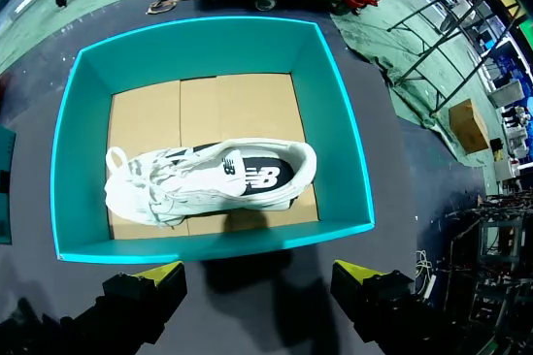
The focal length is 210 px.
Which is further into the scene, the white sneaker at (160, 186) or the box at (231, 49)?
The box

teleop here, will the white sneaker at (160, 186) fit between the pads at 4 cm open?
No

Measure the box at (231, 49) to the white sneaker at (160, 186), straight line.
About 236 mm

